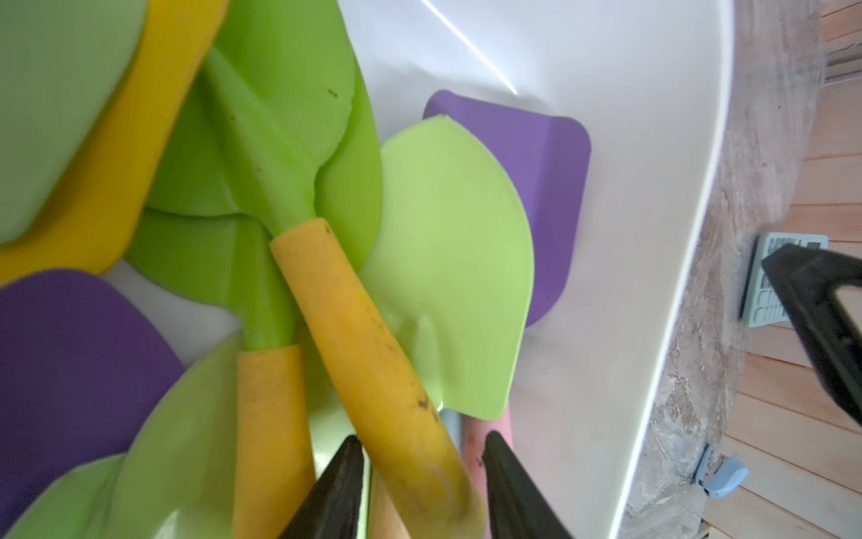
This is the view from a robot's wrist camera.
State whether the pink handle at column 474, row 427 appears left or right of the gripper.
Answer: right
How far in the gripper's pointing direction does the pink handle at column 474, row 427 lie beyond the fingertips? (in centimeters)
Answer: roughly 1.6 cm
